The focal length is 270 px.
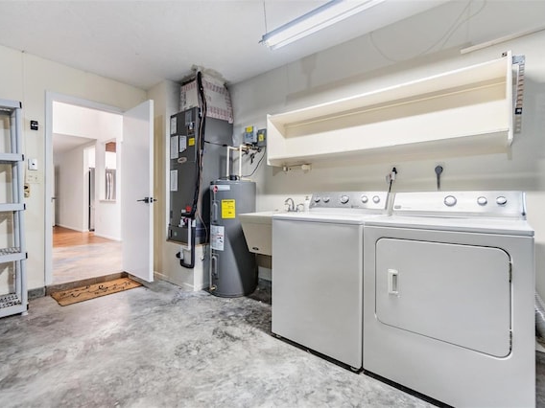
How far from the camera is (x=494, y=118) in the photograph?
5.93 feet

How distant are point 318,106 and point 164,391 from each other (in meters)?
2.29

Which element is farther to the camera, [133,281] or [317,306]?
[133,281]

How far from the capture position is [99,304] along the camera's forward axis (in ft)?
9.03

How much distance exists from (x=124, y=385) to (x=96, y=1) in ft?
8.71

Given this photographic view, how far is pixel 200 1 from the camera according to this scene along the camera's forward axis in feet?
6.73

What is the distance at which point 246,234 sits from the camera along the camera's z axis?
2.62 meters

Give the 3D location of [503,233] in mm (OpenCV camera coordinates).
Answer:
(1059, 134, 1250)

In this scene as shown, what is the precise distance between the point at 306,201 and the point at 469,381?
1.81 meters

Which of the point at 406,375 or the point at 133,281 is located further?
the point at 133,281

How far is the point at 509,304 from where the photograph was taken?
1238mm

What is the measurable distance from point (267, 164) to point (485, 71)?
1952mm

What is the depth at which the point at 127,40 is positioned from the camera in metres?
2.58

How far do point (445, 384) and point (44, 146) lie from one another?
3.94 m

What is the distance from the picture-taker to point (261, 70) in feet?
10.3

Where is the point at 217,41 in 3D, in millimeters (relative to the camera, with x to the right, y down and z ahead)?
(-524, -1544, 2596)

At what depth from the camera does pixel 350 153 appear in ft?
7.62

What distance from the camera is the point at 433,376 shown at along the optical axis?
1418mm

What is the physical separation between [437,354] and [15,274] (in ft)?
11.3

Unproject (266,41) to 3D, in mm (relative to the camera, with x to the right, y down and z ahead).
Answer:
(-45, -1180, 1983)

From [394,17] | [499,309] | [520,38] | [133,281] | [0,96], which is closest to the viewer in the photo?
[499,309]

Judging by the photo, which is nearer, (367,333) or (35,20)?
(367,333)

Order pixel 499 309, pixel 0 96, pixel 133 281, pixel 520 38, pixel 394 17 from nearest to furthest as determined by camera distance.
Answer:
pixel 499 309 < pixel 520 38 < pixel 394 17 < pixel 0 96 < pixel 133 281
